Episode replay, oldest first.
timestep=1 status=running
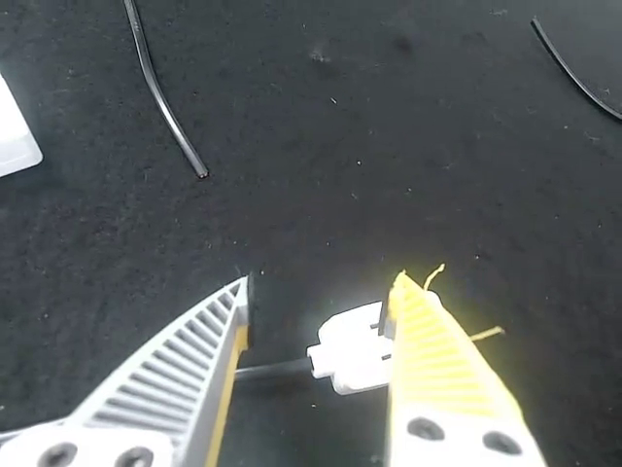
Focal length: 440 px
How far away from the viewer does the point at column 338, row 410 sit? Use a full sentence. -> The z-distance from the camera to the point at column 338, row 410 is 16.8 centimeters.
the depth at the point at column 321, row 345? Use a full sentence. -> From the lens, the point at column 321, row 345 is about 16.7 centimeters away.
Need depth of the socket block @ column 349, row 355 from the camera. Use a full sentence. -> In camera coordinates, the socket block @ column 349, row 355 has a depth of 15.9 centimeters.
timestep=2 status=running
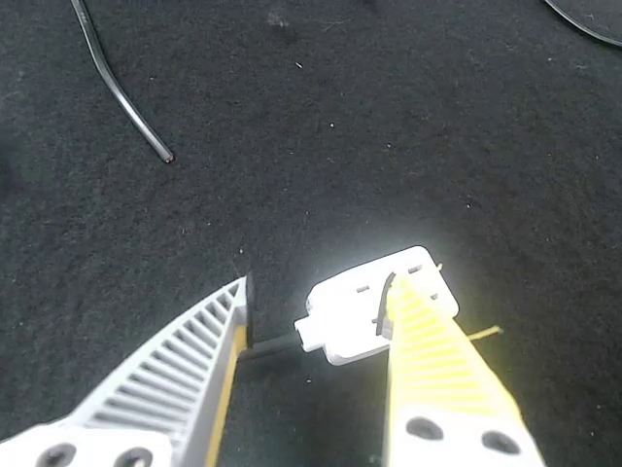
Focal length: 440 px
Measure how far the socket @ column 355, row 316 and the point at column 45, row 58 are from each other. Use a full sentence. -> Going straight from the socket @ column 355, row 316 to the point at column 45, row 58 covers 19.2 centimeters.
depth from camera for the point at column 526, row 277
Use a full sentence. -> From the lens, the point at column 526, row 277 is about 18.9 centimeters away.
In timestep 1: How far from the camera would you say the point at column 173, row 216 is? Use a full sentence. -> Looking through the camera, the point at column 173, row 216 is about 19.2 centimeters away.
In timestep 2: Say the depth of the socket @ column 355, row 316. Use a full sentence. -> From the lens, the socket @ column 355, row 316 is about 15.3 centimeters away.
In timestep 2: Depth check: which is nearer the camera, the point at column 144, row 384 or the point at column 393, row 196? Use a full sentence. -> Measured from the camera, the closer of the point at column 144, row 384 and the point at column 393, row 196 is the point at column 144, row 384.
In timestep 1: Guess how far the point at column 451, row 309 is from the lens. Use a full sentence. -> Looking through the camera, the point at column 451, row 309 is about 19.6 centimeters away.
